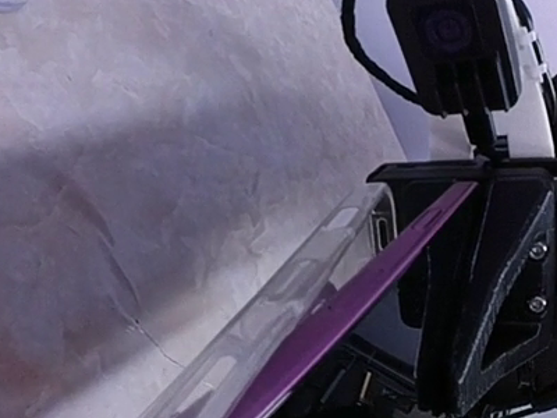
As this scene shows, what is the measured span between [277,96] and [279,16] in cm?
11.8

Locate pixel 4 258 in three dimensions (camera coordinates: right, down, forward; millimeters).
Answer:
(-102, 18, 164)

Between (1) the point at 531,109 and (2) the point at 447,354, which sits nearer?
(2) the point at 447,354

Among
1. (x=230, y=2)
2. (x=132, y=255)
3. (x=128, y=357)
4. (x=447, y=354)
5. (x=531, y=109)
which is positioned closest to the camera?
(x=447, y=354)

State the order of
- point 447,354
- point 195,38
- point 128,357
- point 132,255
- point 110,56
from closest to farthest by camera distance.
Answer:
point 447,354 → point 128,357 → point 132,255 → point 110,56 → point 195,38

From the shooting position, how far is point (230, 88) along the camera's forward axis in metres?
0.334

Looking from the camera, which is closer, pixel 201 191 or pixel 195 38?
pixel 201 191

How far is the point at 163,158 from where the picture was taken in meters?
0.256

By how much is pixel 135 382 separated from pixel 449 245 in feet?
0.446

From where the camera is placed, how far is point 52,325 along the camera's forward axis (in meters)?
0.170

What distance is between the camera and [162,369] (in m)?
0.204

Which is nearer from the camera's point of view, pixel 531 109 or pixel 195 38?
pixel 531 109

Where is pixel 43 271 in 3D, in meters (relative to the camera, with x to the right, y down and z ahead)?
(-0.091, 0.024, 0.176)

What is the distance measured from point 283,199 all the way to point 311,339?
0.269 metres

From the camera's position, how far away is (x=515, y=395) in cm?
44.0

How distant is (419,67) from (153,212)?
5.69 inches

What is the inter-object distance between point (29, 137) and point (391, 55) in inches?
23.06

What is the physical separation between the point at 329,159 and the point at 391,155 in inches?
6.84

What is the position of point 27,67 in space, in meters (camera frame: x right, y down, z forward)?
(-0.116, -0.064, 0.199)

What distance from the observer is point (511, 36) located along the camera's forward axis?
13.6cm

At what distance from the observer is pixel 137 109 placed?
25.2 cm

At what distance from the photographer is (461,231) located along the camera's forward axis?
5.47 inches

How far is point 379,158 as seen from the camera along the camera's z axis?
1.751 feet
